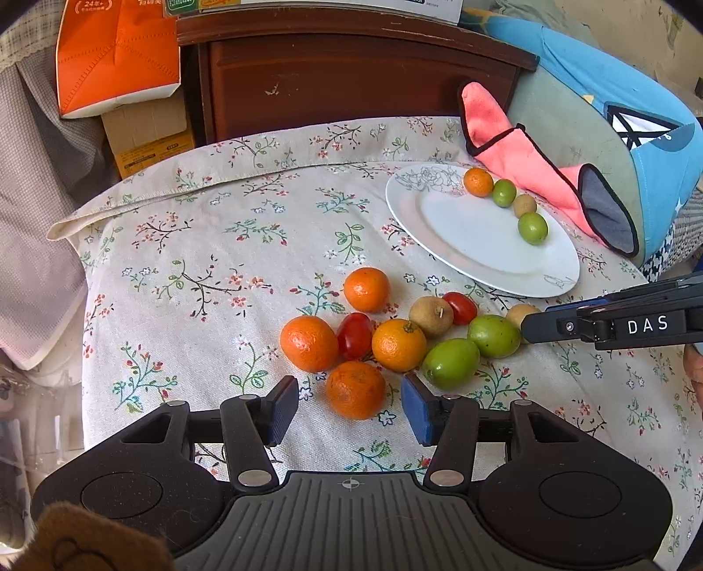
Along the viewing direction, how far away is the dark wooden cabinet located at (x=352, y=79)? Answer: 12.2 inches, roughly.
